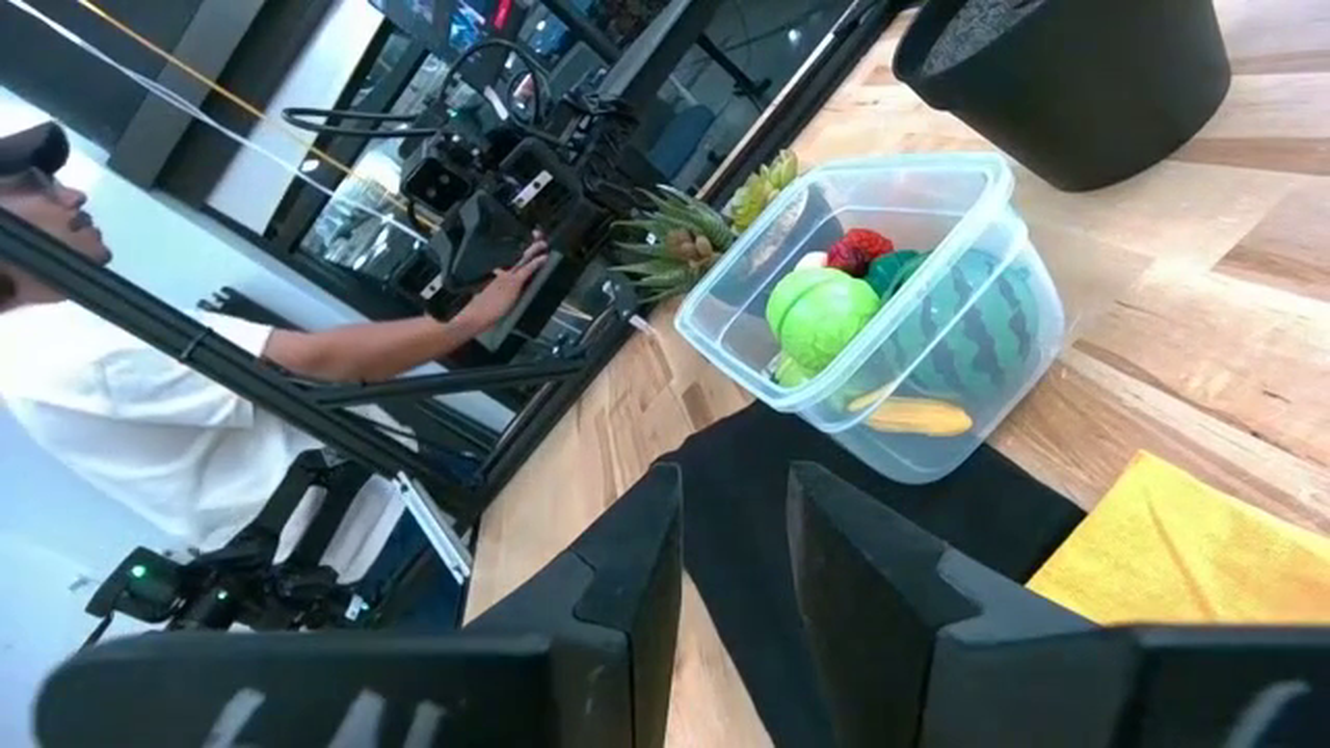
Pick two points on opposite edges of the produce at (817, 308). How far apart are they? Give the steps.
Physical size ≈ 4.2 cm
Edge pixels: (782, 346), (847, 276)
Size in pixels = sqrt((847 - 782)^2 + (346 - 276)^2) = 96 px
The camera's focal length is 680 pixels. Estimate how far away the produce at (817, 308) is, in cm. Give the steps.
Depth = focal length * physical size / size in pixels = 680 * 4.2 / 96 = 29.8 cm
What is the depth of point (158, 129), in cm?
314.0
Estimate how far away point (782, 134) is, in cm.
71.6
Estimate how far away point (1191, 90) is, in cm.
27.6
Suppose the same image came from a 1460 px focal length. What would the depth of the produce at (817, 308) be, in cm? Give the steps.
Depth = focal length * physical size / size in pixels = 1460 * 4.2 / 96 = 63.9 cm
